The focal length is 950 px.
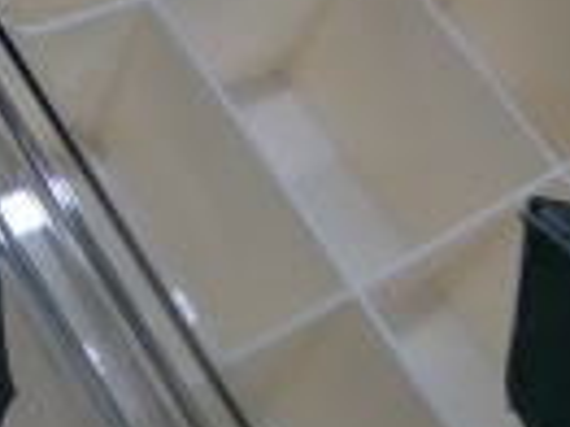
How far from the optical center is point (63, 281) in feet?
0.279

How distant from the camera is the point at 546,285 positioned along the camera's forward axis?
0.097 m

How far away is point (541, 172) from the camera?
0.619 ft

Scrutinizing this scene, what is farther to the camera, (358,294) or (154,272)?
(358,294)

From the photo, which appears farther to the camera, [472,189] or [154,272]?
[472,189]

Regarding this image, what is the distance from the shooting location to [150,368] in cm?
9.3

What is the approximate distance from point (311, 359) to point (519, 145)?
2.46 inches

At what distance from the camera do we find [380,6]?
204 mm

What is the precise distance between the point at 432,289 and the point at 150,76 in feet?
0.285

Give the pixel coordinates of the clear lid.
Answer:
(463, 15)

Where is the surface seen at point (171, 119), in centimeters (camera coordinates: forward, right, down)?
(17.3, -2.1, -1.7)

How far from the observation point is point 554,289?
3.76 inches

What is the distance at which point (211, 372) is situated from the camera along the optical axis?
8.9cm

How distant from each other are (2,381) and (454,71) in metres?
0.130

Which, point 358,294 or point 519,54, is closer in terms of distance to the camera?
point 358,294

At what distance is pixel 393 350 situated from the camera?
15.1cm

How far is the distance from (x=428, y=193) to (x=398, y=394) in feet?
0.229

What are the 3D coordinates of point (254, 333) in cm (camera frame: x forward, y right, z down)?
(17.7, -0.6, 2.2)
